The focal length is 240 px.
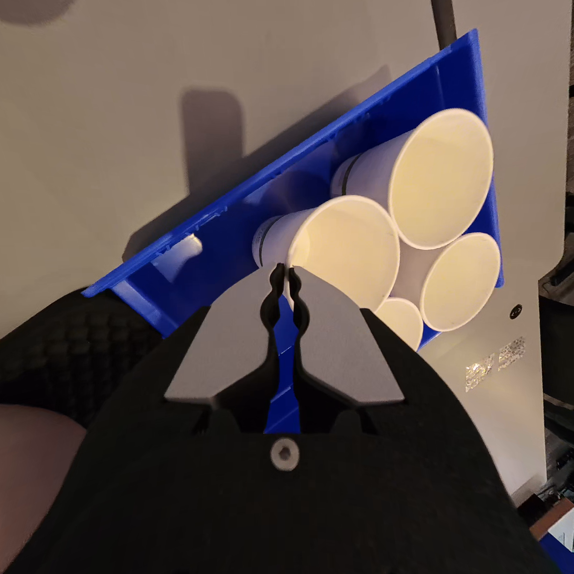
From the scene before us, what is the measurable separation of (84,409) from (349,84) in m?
0.410

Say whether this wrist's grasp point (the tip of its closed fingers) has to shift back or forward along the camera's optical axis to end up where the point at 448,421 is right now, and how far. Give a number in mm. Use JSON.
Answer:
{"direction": "back", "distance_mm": 84}

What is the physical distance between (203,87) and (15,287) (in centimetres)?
23.0

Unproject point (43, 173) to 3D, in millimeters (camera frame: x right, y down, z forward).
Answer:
(-187, -87, 185)

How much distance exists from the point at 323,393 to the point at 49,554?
2.27 inches

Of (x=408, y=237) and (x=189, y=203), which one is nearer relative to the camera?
(x=408, y=237)

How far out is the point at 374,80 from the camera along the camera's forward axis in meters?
0.234

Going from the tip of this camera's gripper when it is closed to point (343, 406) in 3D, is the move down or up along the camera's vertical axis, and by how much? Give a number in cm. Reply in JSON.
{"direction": "down", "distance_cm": 4.1}

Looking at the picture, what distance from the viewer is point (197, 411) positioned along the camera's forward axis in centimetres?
6.0

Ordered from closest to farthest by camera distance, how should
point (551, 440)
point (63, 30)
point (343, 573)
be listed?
point (343, 573) → point (63, 30) → point (551, 440)

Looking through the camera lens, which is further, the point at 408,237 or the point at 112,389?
the point at 112,389

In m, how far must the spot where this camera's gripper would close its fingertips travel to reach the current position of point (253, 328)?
0.065

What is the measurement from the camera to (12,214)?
187 mm

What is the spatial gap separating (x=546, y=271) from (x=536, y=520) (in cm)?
132.8

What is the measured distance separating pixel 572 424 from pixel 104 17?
3.132 metres

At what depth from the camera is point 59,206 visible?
7.66 inches

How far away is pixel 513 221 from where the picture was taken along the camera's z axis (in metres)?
0.364

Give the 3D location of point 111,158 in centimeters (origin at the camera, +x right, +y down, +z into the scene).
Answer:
(-14.1, -10.4, 19.4)

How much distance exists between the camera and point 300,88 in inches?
8.55

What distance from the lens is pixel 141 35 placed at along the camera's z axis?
0.573 ft

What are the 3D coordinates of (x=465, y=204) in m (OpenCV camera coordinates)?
(0.138, -0.063, 0.186)

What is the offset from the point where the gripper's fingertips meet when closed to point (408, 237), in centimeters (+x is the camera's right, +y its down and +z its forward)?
(9.0, -2.6, 3.4)

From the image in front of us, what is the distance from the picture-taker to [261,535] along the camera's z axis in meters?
0.039

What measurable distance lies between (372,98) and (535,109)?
329 millimetres

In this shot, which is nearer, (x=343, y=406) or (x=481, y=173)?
(x=343, y=406)

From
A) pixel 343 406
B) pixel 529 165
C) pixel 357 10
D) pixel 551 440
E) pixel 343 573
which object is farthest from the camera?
pixel 551 440

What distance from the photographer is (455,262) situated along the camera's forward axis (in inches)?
8.11
